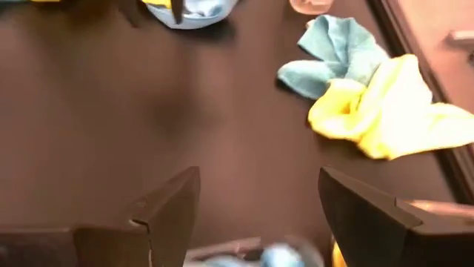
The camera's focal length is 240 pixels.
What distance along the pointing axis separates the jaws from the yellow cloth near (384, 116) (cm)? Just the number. 20.9
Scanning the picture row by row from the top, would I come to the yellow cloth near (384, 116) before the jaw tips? yes
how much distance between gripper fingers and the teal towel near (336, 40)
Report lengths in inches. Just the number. 15.2
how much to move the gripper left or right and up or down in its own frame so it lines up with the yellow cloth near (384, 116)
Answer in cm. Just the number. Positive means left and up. [-18.2, -3.2]
